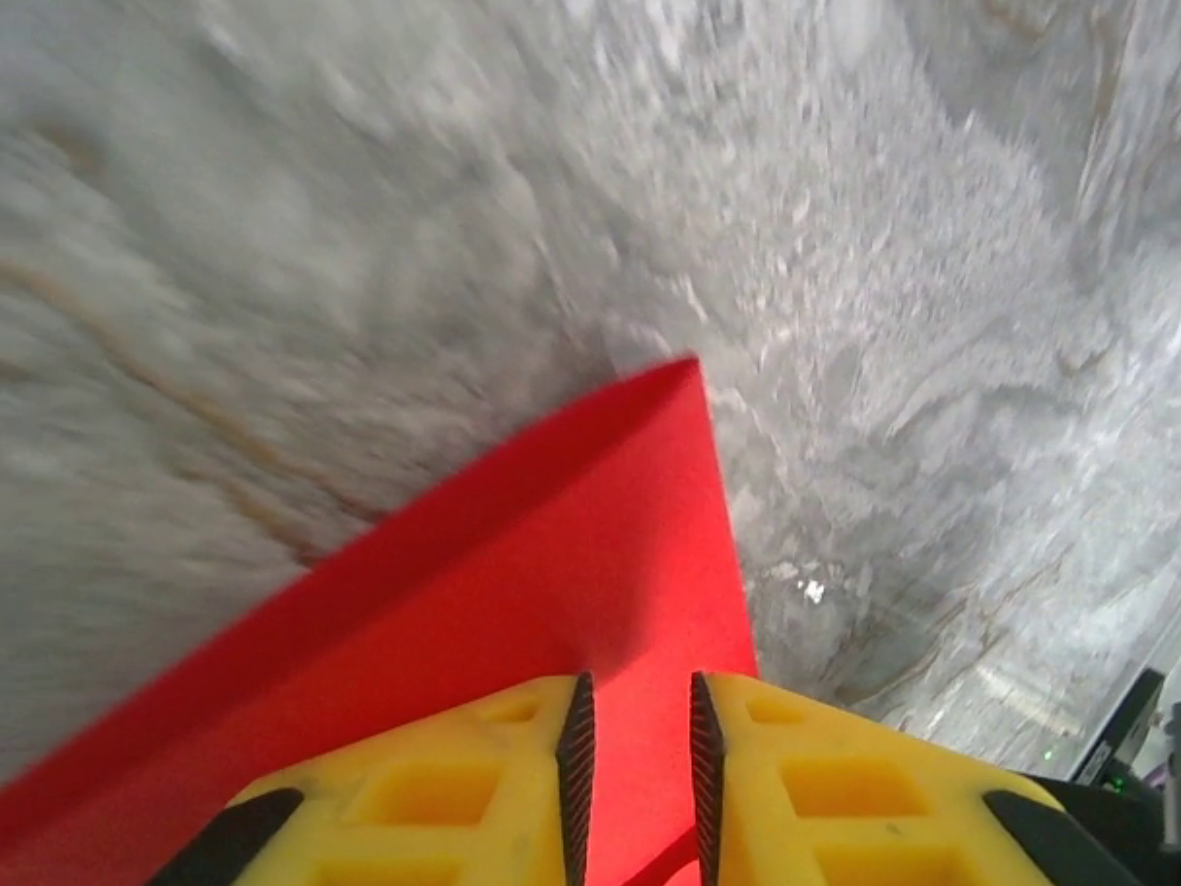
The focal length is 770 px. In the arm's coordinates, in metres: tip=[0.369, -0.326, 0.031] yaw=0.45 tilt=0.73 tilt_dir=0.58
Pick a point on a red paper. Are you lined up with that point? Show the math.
Red paper: at (575, 552)
Going straight down, the gripper lands at: (582, 668)
Offset right in the picture ≈ -0.001 m
Offset up in the picture ≈ 0.018 m
Picture right, in the arm's axes = (cos(yaw), sin(yaw)) = (cos(0.45), sin(0.45)) = (0.900, 0.435)
Picture up, in the arm's axes = (-sin(yaw), cos(yaw)) = (-0.435, 0.900)
Move = offset right × picture right + offset up × picture up = -0.001 × (0.900, 0.435) + 0.018 × (-0.435, 0.900) = (-0.009, 0.016) m
Target = tip + move = (0.369, -0.326) + (-0.009, 0.016) = (0.360, -0.310) m
Distance to move = √((-0.009)² + 0.016²) = 0.018 m
Lined up (within 0.02 m)? 0.018 < 0.02, so yes
